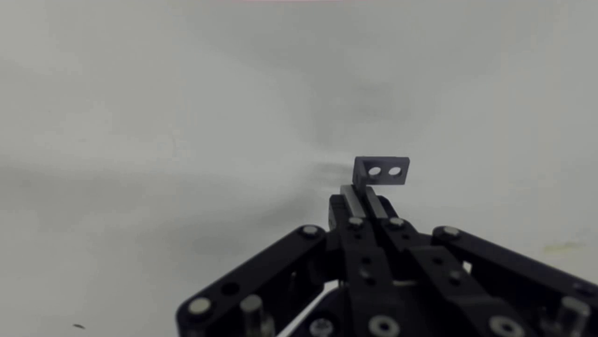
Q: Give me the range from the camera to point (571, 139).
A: It's 20.7cm away.
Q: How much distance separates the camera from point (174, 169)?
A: Approximately 17.0cm.
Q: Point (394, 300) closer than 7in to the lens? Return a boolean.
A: true
